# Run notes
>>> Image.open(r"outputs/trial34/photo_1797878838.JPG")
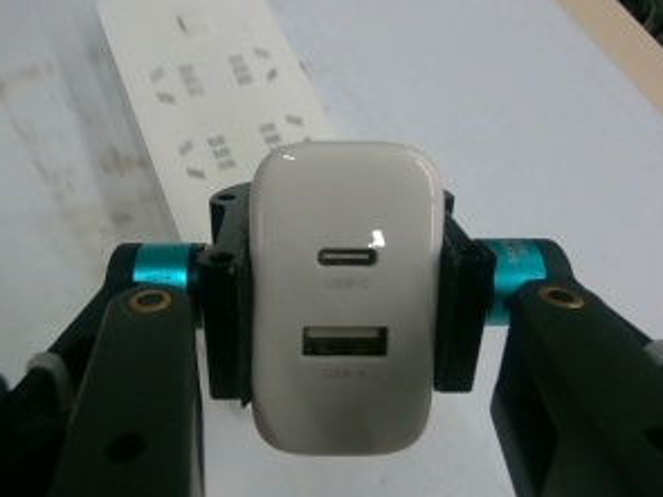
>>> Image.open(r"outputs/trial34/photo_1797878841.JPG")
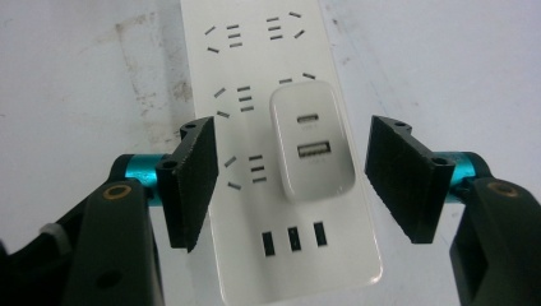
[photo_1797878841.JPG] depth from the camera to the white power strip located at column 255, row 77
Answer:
16.4 centimeters
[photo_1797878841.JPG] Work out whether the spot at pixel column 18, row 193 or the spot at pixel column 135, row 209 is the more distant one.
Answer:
The spot at pixel column 18, row 193
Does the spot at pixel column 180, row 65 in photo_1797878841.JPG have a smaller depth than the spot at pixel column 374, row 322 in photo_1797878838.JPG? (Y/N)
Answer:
N
